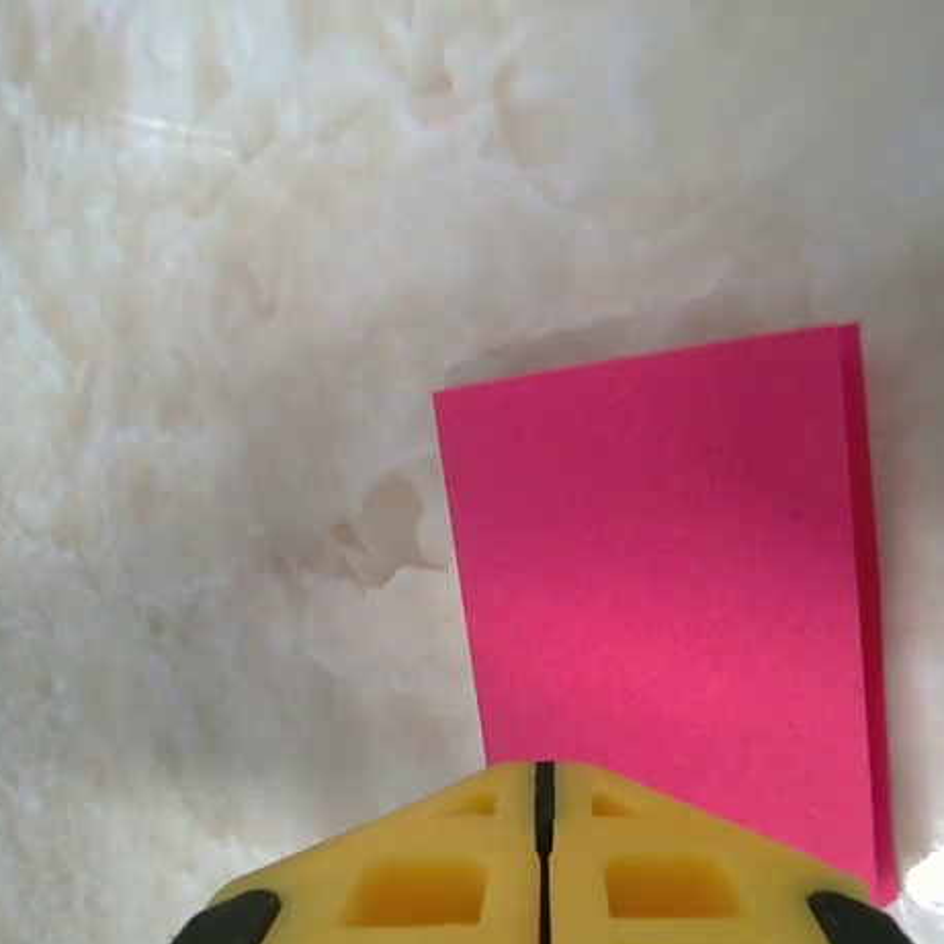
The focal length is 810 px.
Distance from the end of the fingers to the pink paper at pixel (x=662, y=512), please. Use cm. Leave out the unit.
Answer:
6.2
